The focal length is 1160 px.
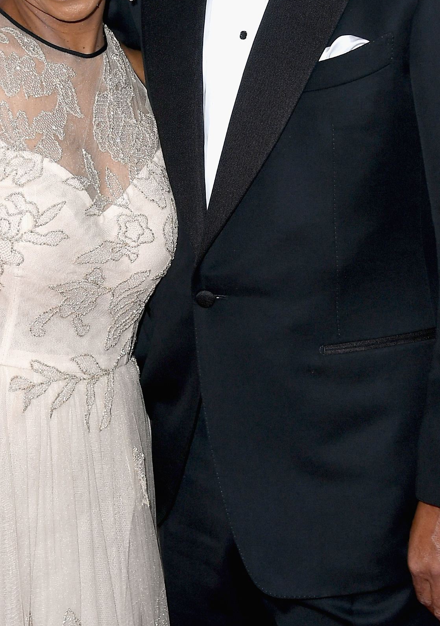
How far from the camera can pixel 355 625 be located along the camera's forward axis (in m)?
1.85

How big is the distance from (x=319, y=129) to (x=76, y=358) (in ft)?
1.60

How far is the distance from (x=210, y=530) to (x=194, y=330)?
1.16 ft

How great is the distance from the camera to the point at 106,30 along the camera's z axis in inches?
75.6

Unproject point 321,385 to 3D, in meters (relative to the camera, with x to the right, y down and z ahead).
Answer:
(0.15, 0.11, 1.76)

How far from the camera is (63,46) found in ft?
5.72

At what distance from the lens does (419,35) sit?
62.9 inches

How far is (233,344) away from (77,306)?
0.25 meters

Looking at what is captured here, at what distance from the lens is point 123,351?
1.79 metres

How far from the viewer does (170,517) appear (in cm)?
199

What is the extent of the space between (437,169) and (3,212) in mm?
610

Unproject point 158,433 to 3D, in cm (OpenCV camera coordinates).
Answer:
(-10, 20, 193)

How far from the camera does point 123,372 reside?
180cm

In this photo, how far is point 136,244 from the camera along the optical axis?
5.58 ft

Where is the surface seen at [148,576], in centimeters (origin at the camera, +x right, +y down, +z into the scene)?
(-11, 40, 185)

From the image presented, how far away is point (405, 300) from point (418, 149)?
226 mm

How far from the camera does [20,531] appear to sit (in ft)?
5.51

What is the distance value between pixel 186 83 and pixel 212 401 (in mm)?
489
